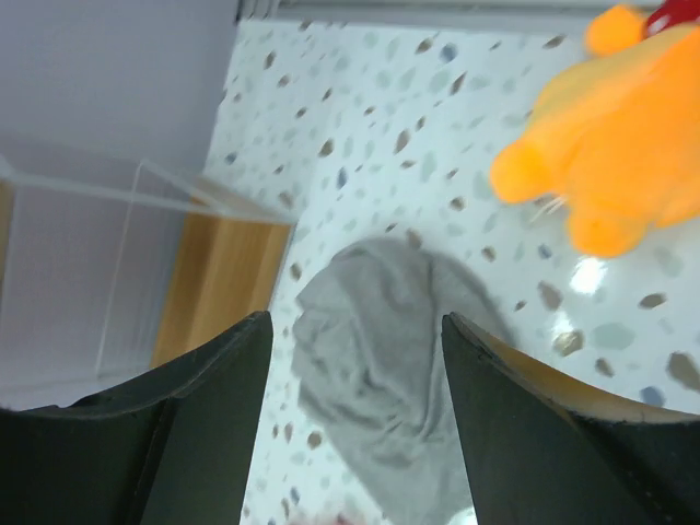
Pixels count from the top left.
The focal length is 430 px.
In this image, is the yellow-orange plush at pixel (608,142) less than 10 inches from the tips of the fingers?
Yes
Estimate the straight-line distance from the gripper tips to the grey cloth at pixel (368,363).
6.7 inches
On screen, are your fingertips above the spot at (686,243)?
No
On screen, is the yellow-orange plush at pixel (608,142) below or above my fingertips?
Above
